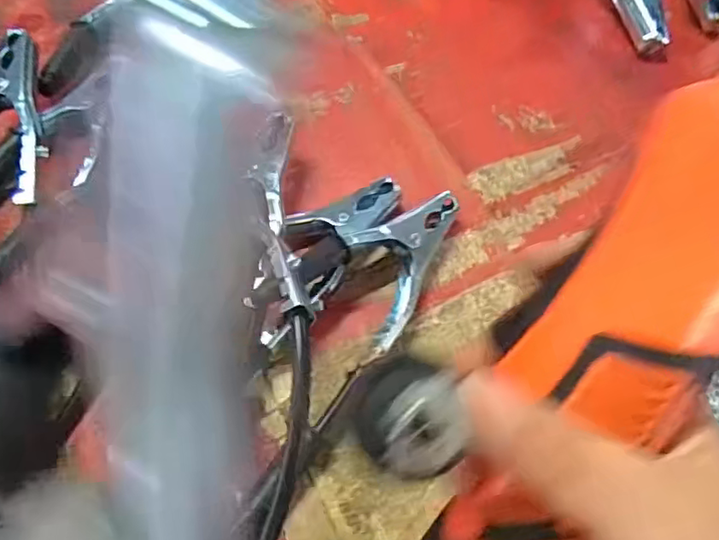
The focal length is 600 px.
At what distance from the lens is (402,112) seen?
1.478ft

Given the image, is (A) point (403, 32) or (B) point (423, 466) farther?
(A) point (403, 32)

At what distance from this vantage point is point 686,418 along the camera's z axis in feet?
0.497

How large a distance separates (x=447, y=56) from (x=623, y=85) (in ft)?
0.448

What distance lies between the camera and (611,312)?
0.153 metres

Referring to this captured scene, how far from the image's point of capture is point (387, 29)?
482mm

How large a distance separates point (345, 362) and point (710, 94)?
0.253 m

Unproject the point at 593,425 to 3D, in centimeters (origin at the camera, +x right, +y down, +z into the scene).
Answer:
(5.9, 3.9, 15.0)

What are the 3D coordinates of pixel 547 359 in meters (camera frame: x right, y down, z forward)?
(0.050, 0.024, 0.158)

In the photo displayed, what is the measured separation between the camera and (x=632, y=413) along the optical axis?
149 millimetres

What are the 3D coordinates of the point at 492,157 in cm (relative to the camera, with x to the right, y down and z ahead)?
(9.6, -8.1, 43.1)

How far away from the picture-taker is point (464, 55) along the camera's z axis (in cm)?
47.6

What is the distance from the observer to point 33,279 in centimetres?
34.8

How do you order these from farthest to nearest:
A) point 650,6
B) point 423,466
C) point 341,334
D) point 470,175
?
point 650,6
point 470,175
point 341,334
point 423,466

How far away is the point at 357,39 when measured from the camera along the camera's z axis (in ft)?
1.564

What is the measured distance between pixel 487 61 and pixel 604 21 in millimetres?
104

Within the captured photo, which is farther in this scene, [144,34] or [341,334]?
[144,34]

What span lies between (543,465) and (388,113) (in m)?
0.350

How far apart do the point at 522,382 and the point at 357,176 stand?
0.914 feet

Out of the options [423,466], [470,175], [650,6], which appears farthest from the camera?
[650,6]

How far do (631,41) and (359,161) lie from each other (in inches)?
9.52

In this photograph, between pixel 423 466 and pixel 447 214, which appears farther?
pixel 447 214

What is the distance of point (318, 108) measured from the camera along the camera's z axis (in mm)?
446
